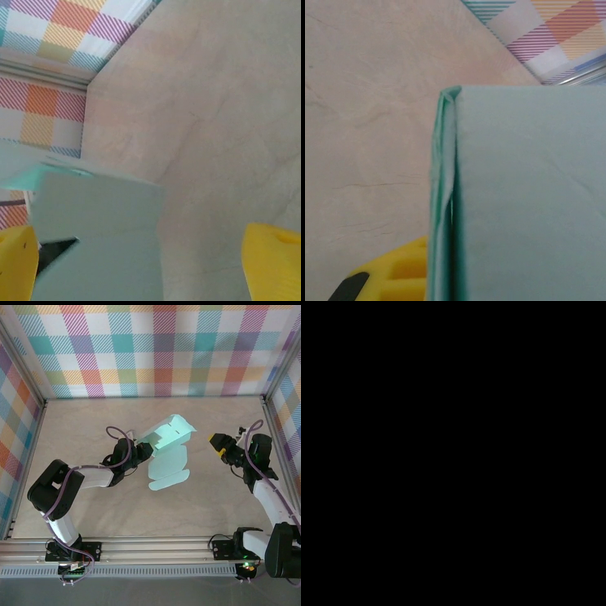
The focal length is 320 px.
Question: Estimate the vertical offset, in the gripper frame, from the end-effector axis to the box at pixel (100, 241). Give it in centimetres. Answer in JSON. Use signs: + is up.
Answer: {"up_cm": -10.0}

Question: Is the box at pixel (100, 241) sitting left or right of the fingertips? Answer in JSON.
Answer: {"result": "left"}

Question: fingertips to the box at pixel (100, 241), forward component along the gripper's axis only (centimetres)? Answer in JSON.
Answer: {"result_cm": 9.3}

